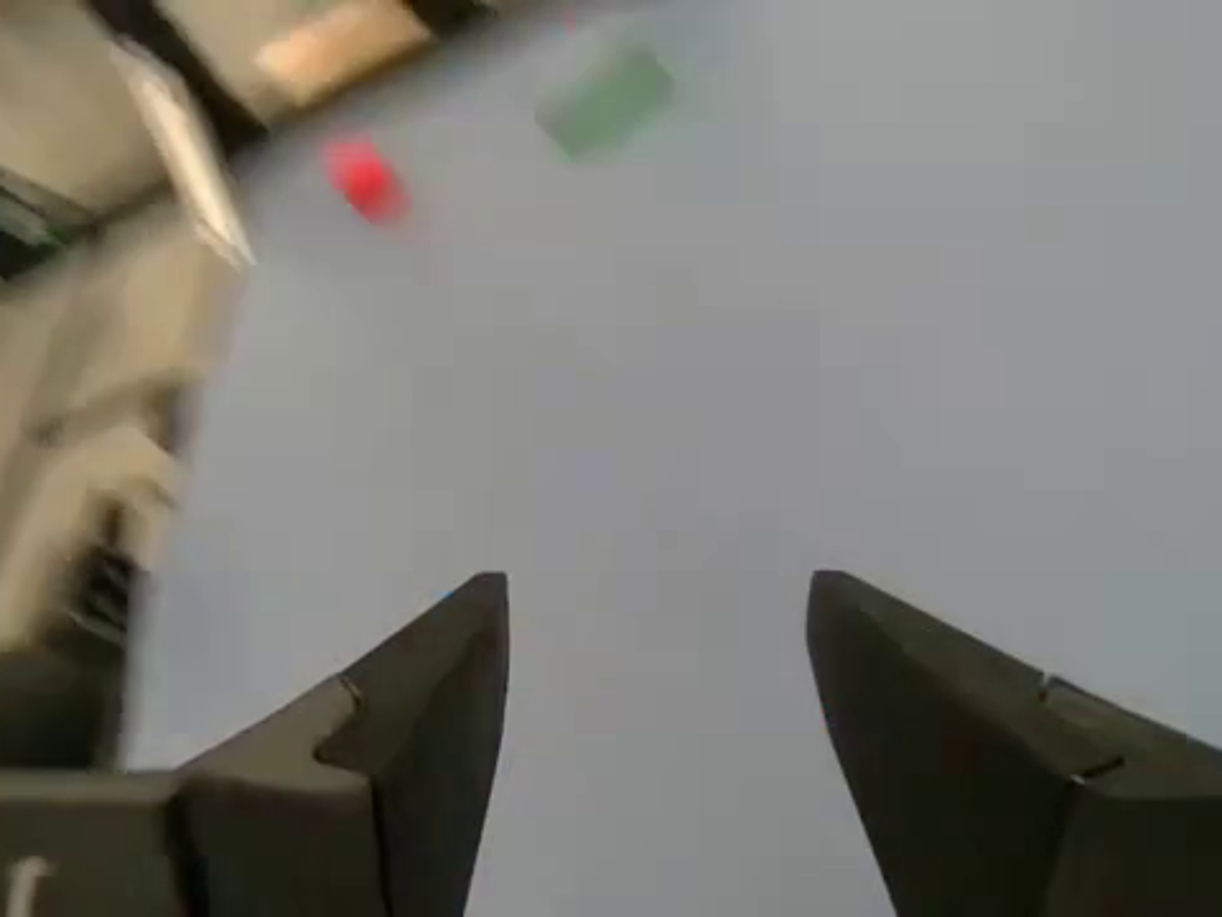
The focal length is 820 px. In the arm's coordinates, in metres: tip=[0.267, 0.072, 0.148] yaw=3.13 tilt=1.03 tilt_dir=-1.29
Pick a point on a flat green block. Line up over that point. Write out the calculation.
Flat green block: pixel (607, 95)
Going straight down, the gripper lands at: (874, 836)
Error right in the picture: about -0.070 m
Error up in the picture: about 0.402 m
Picture right, in the arm's axes = (cos(yaw), sin(yaw)) = (cos(3.13), sin(3.13)) = (-1.000, 0.012)
Picture up, in the arm's axes = (-sin(yaw), cos(yaw)) = (-0.012, -1.000)
Move = error right * picture right + error up * picture up = -0.070 * (-1.000, 0.012) + 0.402 * (-0.012, -1.000) = (0.065, -0.403) m
New position = tip + move = (0.267, 0.072) + (0.065, -0.403) = (0.332, -0.331) m
Distance to move = sqrt(0.065^2 + (-0.403)^2) = 0.408 m
Already lined up (within 0.02 m)? 0.408 >= 0.02, so no
